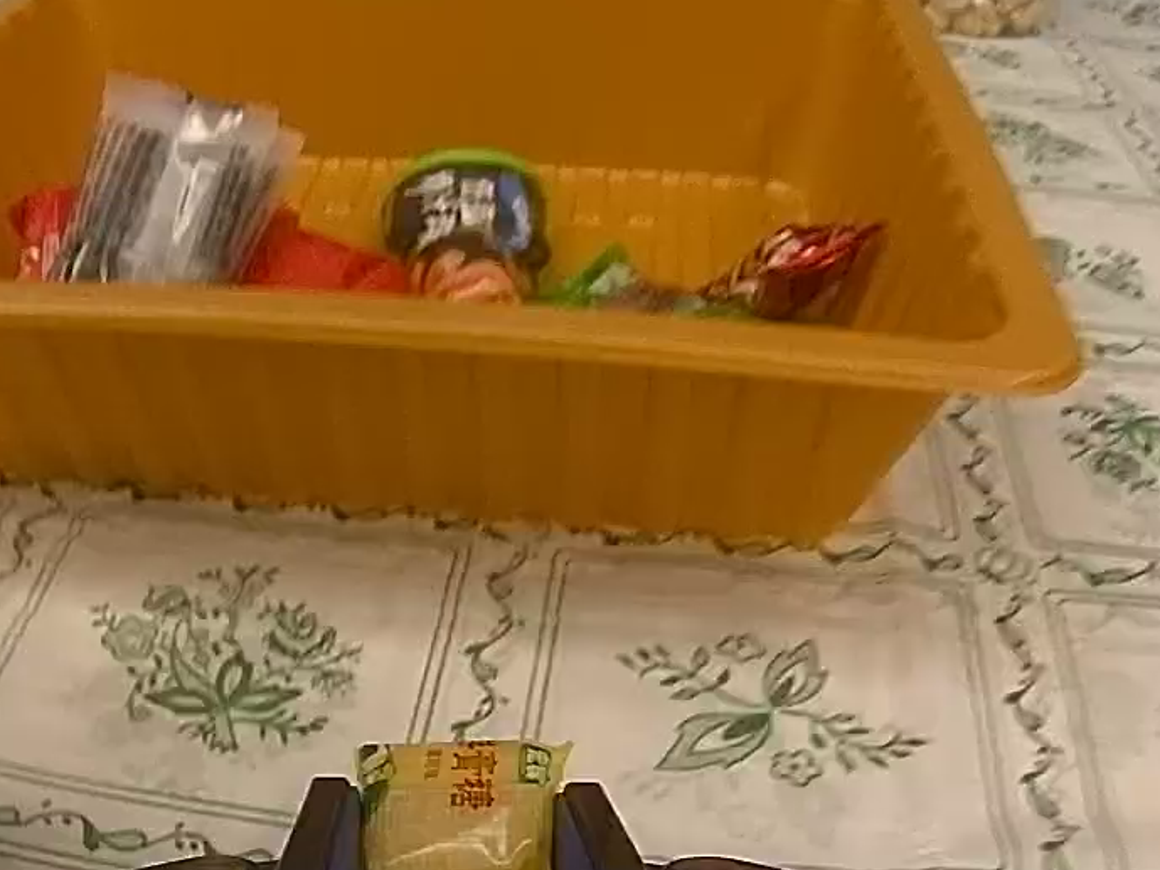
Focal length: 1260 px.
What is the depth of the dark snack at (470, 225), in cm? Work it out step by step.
Actual size ≈ 4.1 cm
Opposite edges: (384, 225), (542, 225)
Size in the image = 542 - 384 = 158 px
Depth = focal length × actual size / size in the image = 1260 × 4.1 / 158 = 32.7 cm
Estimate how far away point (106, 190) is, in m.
0.269
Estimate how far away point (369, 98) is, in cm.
37.3
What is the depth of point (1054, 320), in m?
0.195
